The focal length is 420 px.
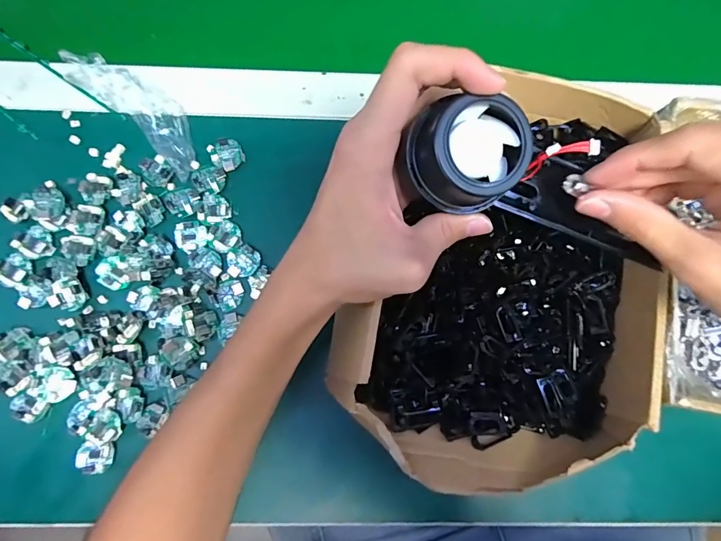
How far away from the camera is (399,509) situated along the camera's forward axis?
0.989 ft

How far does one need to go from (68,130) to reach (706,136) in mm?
404

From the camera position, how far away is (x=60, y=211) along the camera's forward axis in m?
0.31

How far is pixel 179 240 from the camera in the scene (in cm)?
30.9

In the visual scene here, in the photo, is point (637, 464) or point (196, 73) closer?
point (637, 464)

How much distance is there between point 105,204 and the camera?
0.31 metres

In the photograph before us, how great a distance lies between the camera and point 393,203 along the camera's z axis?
19.8cm

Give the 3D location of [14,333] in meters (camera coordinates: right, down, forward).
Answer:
(-0.241, 0.044, 0.295)

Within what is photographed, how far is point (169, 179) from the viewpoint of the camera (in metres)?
0.32

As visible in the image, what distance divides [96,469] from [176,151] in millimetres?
225

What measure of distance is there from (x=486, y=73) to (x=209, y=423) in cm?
22.0

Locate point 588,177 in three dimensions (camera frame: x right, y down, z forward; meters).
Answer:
(0.113, -0.046, 0.207)

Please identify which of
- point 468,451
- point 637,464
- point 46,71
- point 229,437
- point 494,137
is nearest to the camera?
point 494,137

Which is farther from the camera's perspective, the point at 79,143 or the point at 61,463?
the point at 79,143

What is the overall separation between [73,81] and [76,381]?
0.23m

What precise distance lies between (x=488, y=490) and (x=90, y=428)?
258 millimetres

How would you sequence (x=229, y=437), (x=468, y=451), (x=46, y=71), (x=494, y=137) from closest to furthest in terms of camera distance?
(x=494, y=137) < (x=229, y=437) < (x=468, y=451) < (x=46, y=71)

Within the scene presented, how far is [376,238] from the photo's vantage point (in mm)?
195

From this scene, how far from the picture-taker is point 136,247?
30.3 cm

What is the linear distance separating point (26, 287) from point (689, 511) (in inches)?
19.97

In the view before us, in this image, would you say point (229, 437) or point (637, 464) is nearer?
point (229, 437)

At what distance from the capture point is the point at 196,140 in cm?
32.8

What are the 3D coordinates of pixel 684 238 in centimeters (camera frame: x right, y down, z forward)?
(14.6, -1.5, 18.8)
